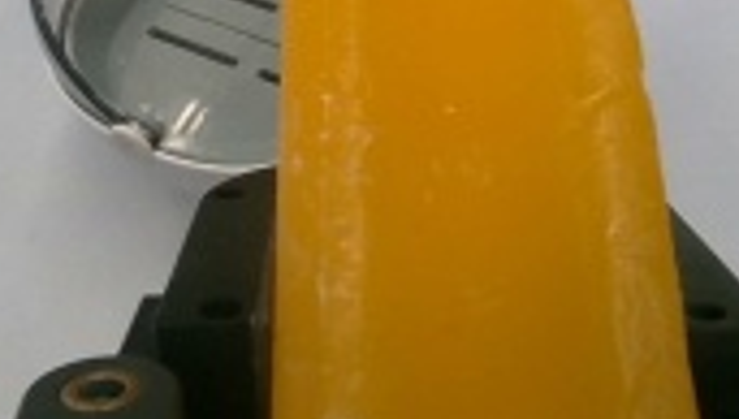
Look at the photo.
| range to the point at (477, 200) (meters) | 0.081 |
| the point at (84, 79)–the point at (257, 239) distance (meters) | 0.102 |
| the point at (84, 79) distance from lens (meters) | 0.186 |
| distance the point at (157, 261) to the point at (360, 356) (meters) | 0.159 |
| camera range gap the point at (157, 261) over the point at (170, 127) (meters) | 0.032 |
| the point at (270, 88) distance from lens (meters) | 0.199 |
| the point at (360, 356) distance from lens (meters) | 0.075 |
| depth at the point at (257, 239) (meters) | 0.098 |
